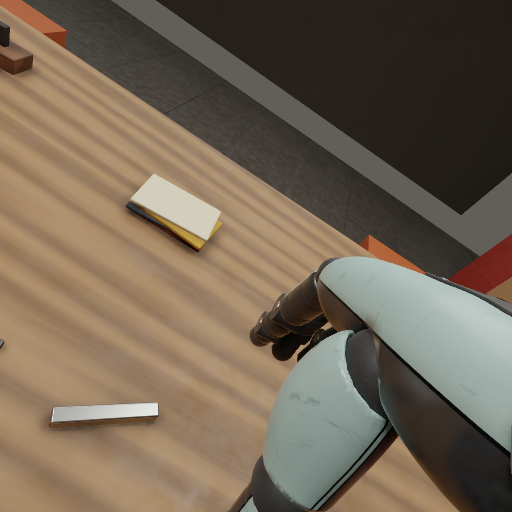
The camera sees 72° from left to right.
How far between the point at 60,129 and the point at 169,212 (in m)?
0.224

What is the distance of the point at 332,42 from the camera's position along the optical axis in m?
3.669

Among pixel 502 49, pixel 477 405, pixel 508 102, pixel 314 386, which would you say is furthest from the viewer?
pixel 508 102

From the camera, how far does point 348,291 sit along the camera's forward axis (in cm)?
10.4

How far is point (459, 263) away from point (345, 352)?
12.067 feet

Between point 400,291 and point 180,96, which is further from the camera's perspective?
point 180,96

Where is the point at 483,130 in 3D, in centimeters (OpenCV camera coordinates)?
(244.8, -135.0, 375.3)

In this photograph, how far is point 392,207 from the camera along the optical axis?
10.954 feet

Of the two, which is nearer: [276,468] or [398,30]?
[276,468]

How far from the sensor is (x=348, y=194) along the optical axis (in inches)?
118.85

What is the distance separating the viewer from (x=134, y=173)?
0.556 metres

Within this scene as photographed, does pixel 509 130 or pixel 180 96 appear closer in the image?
pixel 180 96

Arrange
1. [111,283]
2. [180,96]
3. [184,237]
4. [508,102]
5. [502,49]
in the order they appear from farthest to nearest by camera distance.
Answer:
1. [508,102]
2. [502,49]
3. [180,96]
4. [184,237]
5. [111,283]

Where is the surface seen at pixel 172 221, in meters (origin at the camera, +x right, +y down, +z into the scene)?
(-0.118, -0.049, 0.493)

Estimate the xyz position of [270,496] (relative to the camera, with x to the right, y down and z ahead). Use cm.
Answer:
(0.4, 6.5, 9.4)

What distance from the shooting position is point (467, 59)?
3447mm

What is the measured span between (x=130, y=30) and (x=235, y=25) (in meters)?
1.325

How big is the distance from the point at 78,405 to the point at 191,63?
11.408ft

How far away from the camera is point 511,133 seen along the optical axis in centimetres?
369.9

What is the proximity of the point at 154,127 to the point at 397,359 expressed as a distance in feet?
2.279

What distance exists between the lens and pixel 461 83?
3.570m

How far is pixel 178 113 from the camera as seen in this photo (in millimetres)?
2463

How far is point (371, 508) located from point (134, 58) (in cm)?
310.6
